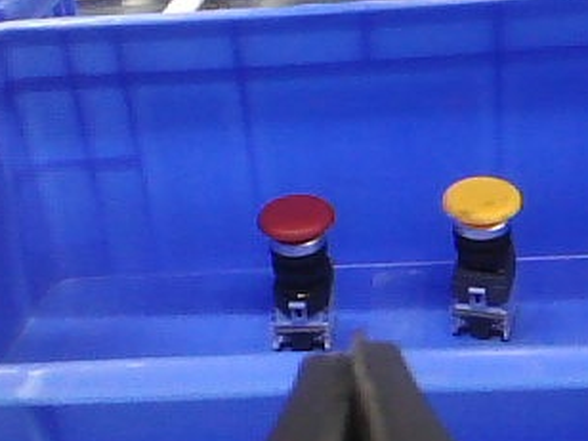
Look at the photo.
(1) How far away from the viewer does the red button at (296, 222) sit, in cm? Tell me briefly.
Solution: From the lens, the red button at (296, 222) is about 44.7 cm away.
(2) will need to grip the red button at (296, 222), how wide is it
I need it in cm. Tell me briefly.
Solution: Side to side, the width of the red button at (296, 222) is about 3.7 cm.
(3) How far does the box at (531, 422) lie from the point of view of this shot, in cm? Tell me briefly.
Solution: From the viewpoint of this photo, the box at (531, 422) is 21.2 cm away.
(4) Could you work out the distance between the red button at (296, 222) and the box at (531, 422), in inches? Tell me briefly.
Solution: The red button at (296, 222) and the box at (531, 422) sit about 9.7 in from each other.
